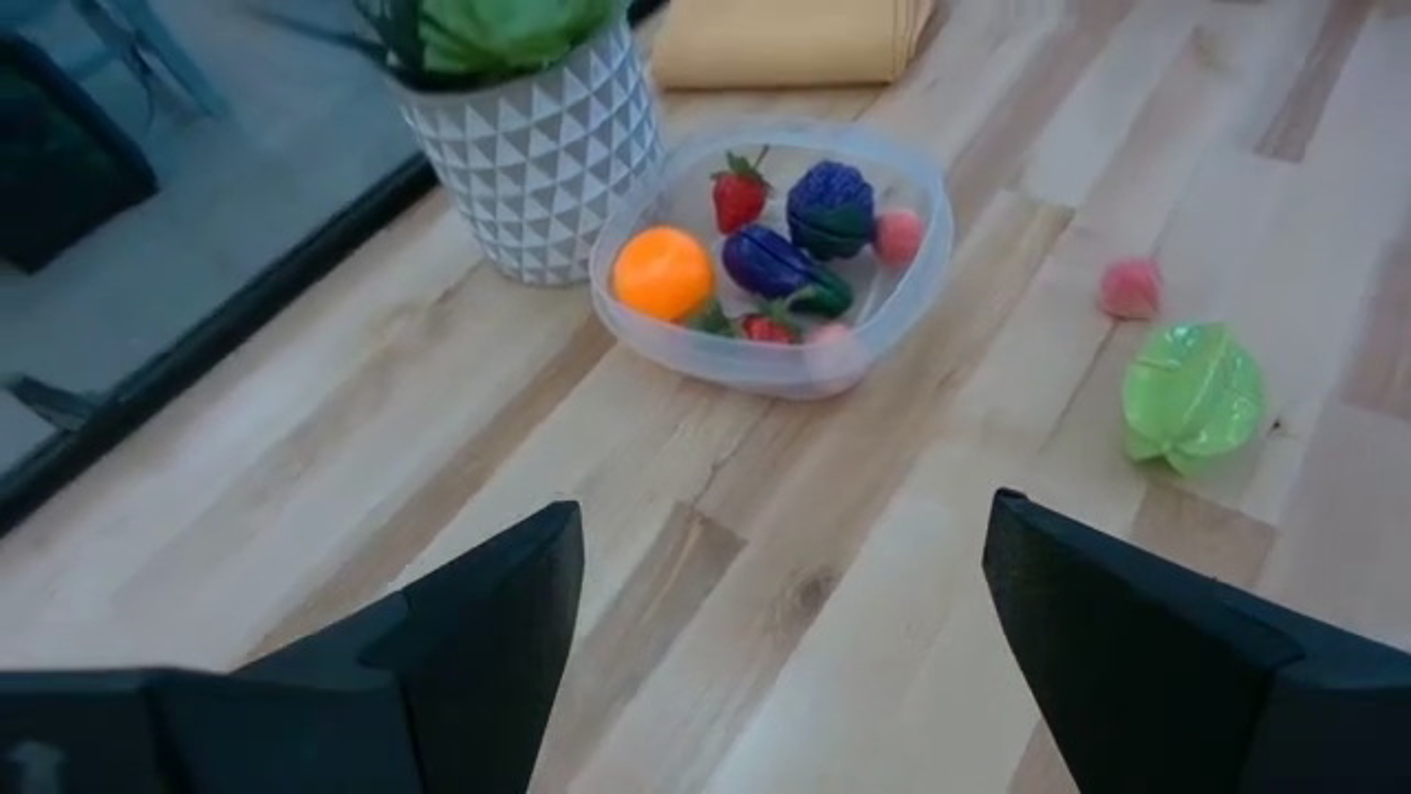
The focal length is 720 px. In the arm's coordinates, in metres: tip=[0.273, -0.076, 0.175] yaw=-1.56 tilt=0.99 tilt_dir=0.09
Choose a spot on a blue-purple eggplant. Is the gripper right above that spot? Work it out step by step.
Blue-purple eggplant: pixel (772, 267)
Spot straight below the gripper: (803, 764)
Error right in the image ≈ 0.001 m
Error up in the image ≈ 0.229 m
Image right, in the arm's axes = (cos(yaw), sin(yaw)) = (cos(-1.56), sin(-1.56)) = (0.011, -1.000)
Image up, in the arm's axes = (-sin(yaw), cos(yaw)) = (1.000, 0.011)
Move = error right × image right + error up × image up = 0.001 × (0.011, -1.000) + 0.229 × (1.000, 0.011) = (0.229, 0.002) m
New position = tip + move = (0.273, -0.076) + (0.229, 0.002) = (0.502, -0.074) m
Distance to move = √(0.229² + 0.002²) = 0.229 m
Lined up (within 0.02 m)? 0.229 ≥ 0.02, so no
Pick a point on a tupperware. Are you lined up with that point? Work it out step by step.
Tupperware: pixel (810, 371)
Spot straight below the gripper: (803, 764)
Error right in the image ≈ 0.015 m
Error up in the image ≈ 0.150 m
Image right, in the arm's axes = (cos(yaw), sin(yaw)) = (cos(-1.56), sin(-1.56)) = (0.011, -1.000)
Image up, in the arm's axes = (-sin(yaw), cos(yaw)) = (1.000, 0.011)
Move = error right × image right + error up × image up = 0.015 × (0.011, -1.000) + 0.150 × (1.000, 0.011) = (0.150, -0.013) m
New position = tip + move = (0.273, -0.076) + (0.150, -0.013) = (0.423, -0.089) m
Distance to move = √(0.150² + (-0.013)²) = 0.151 m
Lined up (within 0.02 m)? 0.151 ≥ 0.02, so no
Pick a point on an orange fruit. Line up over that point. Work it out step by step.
Orange fruit: pixel (664, 274)
Spot straight below the gripper: (803, 764)
Error right in the image ≈ -0.052 m
Error up in the image ≈ 0.214 m
Image right, in the arm's axes = (cos(yaw), sin(yaw)) = (cos(-1.56), sin(-1.56)) = (0.011, -1.000)
Image up, in the arm's axes = (-sin(yaw), cos(yaw)) = (1.000, 0.011)
Move = error right × image right + error up × image up = -0.052 × (0.011, -1.000) + 0.214 × (1.000, 0.011) = (0.213, 0.054) m
New position = tip + move = (0.273, -0.076) + (0.213, 0.054) = (0.486, -0.022) m
Distance to move = √(0.213² + 0.054²) = 0.220 m
Lined up before moving (within 0.02 m)? 0.220 ≥ 0.02, so no
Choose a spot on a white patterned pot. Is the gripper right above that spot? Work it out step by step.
White patterned pot: pixel (541, 144)
Spot straight below the gripper: (803, 764)
Error right in the image ≈ -0.109 m
Error up in the image ≈ 0.270 m
Image right, in the arm's axes = (cos(yaw), sin(yaw)) = (cos(-1.56), sin(-1.56)) = (0.011, -1.000)
Image up, in the arm's axes = (-sin(yaw), cos(yaw)) = (1.000, 0.011)
Move = error right × image right + error up × image up = -0.109 × (0.011, -1.000) + 0.270 × (1.000, 0.011) = (0.269, 0.112) m
New position = tip + move = (0.273, -0.076) + (0.269, 0.112) = (0.542, 0.036) m
Distance to move = √(0.269² + 0.112²) = 0.291 m
Lined up (within 0.02 m)? 0.291 ≥ 0.02, so no
